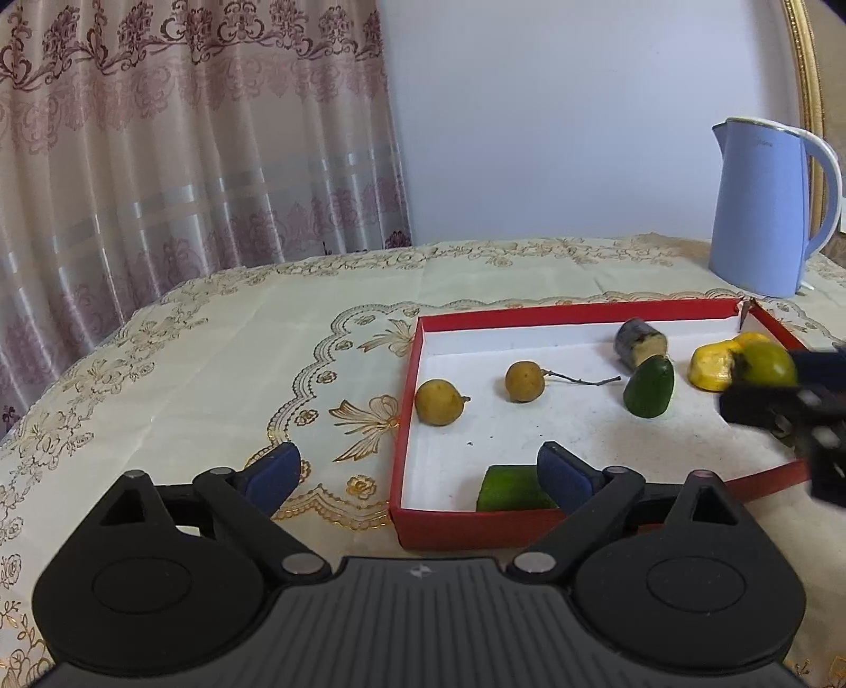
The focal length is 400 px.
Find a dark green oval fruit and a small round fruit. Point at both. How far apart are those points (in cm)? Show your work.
Dark green oval fruit: pixel (647, 392), depth ≈ 21.7 cm
Small round fruit: pixel (439, 405), depth ≈ 23.8 cm
Gap across the image ≈ 13.0 cm
Depth gap = 23.8 - 21.7 = 2.1 cm
Distance = √(gap across the image² + depth gap²) = √(13.0² + 2.1²) = 13.2 cm
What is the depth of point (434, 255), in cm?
57.6
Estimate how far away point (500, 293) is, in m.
0.430
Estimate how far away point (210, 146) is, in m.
0.749
